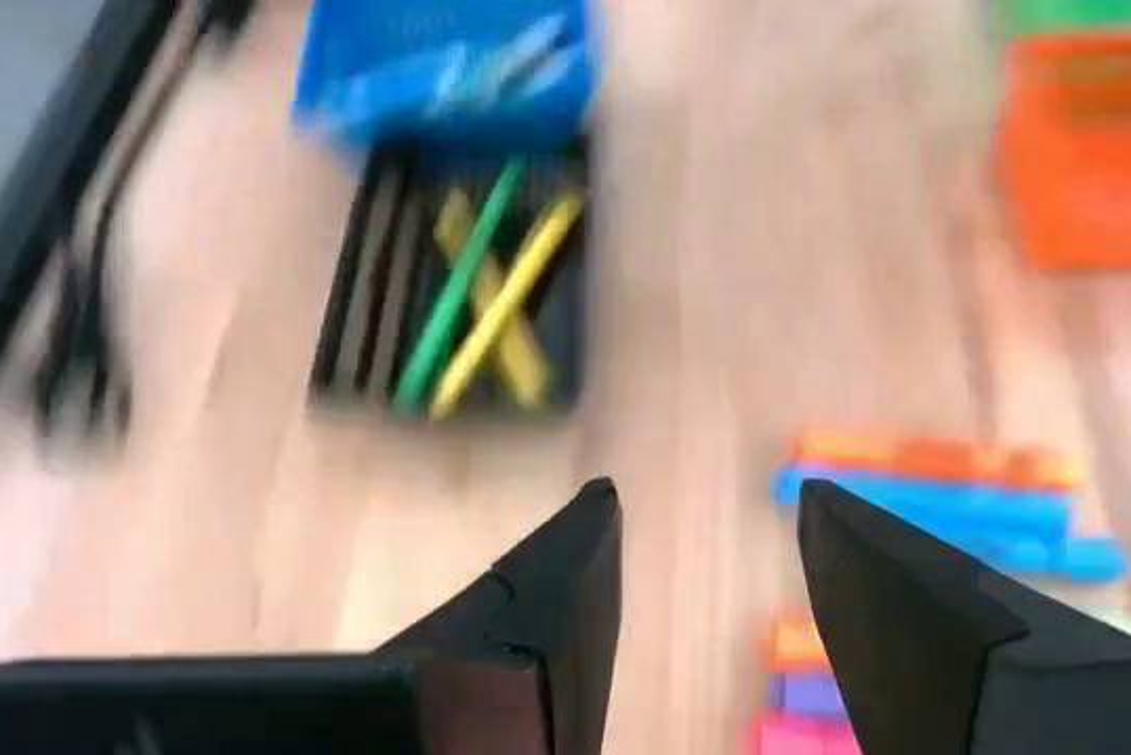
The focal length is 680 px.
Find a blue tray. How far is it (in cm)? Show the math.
Pixel: (453, 64)
Endpoints: (299, 77), (595, 77)
Apparent size = 595 − 299 = 296 px
Physical size ≈ 14.9 cm
Distance = focal length × physical size / apparent size = 680 × 14.9 / 296 = 34.2 cm
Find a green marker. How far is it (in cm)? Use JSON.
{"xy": [455, 287], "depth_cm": 33.4}
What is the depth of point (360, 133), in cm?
34.4
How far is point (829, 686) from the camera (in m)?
0.26
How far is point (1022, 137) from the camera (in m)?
0.34
